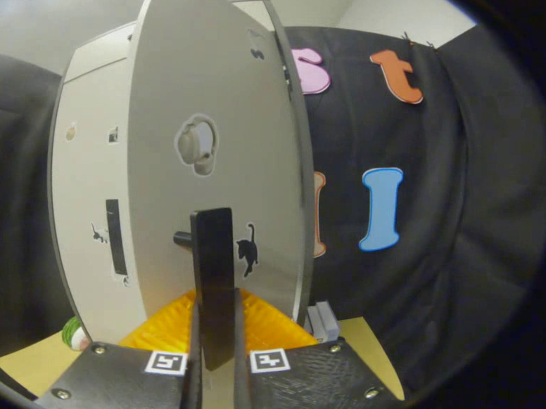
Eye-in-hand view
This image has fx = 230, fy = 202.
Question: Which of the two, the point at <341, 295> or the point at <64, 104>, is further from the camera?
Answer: the point at <341, 295>

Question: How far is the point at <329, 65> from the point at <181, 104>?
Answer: 61.9 cm

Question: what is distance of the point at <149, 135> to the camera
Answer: 10.8 cm

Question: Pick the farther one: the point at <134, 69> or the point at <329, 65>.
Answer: the point at <329, 65>

